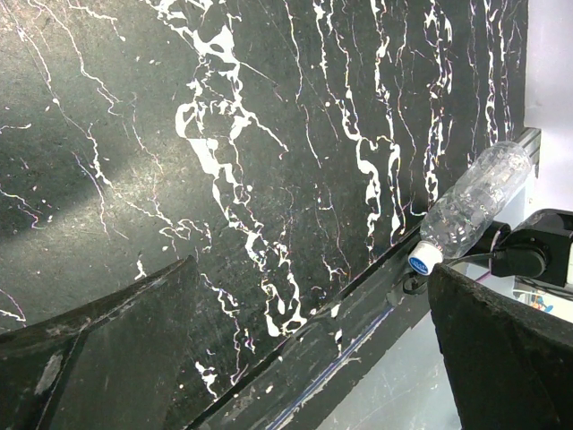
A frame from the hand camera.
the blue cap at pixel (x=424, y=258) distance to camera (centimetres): 40.4
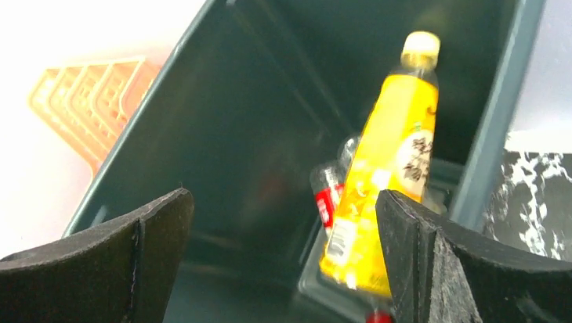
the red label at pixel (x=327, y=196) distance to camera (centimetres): 46.3
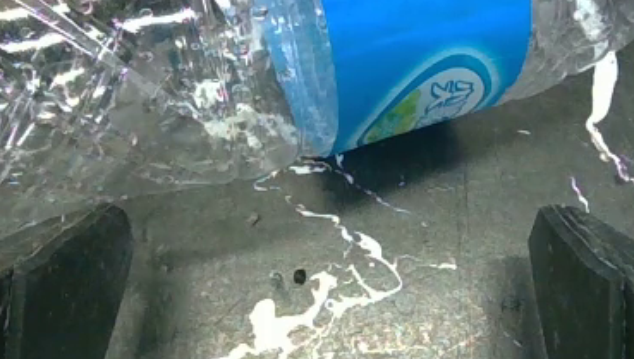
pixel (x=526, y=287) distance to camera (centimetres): 16.8
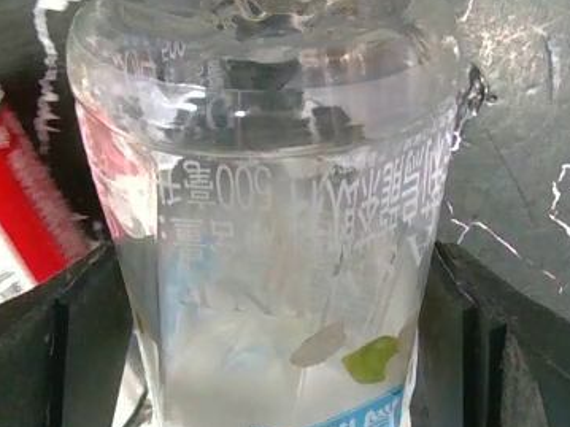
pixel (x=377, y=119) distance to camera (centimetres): 9.5
